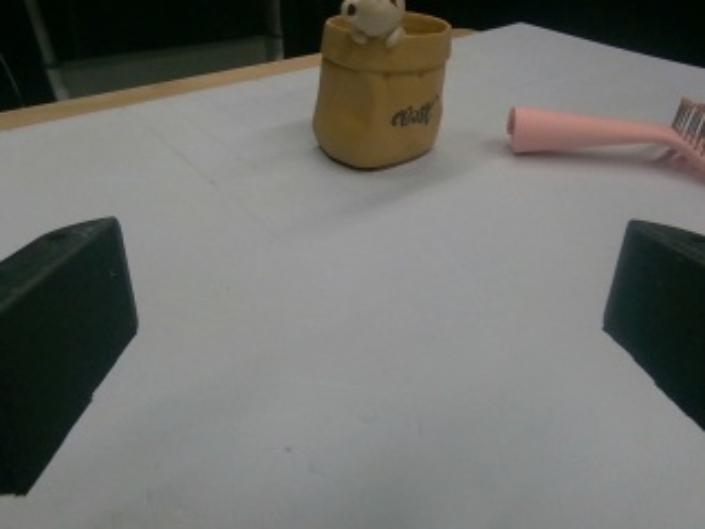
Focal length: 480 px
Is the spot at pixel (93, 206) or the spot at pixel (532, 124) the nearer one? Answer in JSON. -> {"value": "spot at pixel (93, 206)"}
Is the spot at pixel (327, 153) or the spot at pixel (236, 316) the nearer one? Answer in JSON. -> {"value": "spot at pixel (236, 316)"}
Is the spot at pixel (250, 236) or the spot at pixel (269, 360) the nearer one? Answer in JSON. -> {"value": "spot at pixel (269, 360)"}
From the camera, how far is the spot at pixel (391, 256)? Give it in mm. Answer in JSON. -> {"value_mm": 231}
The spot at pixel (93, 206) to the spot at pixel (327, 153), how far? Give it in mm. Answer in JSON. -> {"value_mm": 140}
